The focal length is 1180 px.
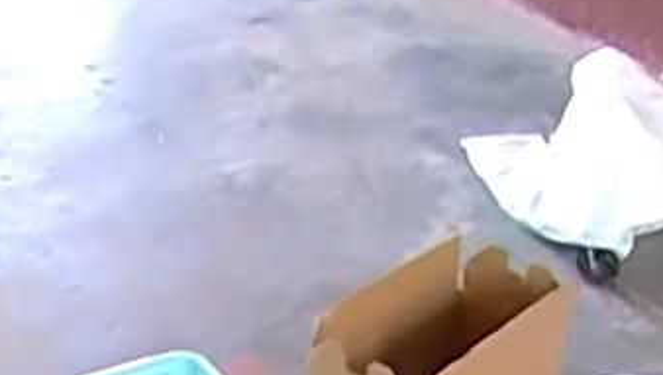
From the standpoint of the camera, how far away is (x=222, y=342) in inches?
44.20

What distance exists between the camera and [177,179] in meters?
1.373

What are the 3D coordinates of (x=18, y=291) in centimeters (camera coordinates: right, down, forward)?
(-31.2, 10.3, 115.4)

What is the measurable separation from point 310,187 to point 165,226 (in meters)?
0.196

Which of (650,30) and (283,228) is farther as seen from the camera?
(650,30)

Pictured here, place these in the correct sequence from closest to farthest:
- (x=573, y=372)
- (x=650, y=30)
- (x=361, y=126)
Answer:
(x=573, y=372)
(x=361, y=126)
(x=650, y=30)

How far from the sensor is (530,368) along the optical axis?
0.927m

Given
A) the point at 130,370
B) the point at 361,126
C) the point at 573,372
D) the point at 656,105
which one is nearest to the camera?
the point at 130,370

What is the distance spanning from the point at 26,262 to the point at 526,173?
0.596 meters

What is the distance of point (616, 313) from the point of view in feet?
4.056

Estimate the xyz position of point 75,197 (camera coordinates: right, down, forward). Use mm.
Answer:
(-291, 11, 1326)

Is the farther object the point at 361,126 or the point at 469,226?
the point at 361,126

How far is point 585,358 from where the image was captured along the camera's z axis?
44.72 inches

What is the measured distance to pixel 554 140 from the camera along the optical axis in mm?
1437

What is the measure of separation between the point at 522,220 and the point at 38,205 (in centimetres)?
55.1

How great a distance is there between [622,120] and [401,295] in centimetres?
59.7

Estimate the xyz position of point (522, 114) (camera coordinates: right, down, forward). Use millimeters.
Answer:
(267, -101, 1675)

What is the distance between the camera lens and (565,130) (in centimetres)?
142.8

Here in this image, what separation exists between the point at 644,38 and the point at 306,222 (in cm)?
78.3

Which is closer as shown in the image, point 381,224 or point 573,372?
point 573,372

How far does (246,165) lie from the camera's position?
1.440m

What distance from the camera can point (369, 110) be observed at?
5.393 ft

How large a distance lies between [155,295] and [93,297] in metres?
0.063
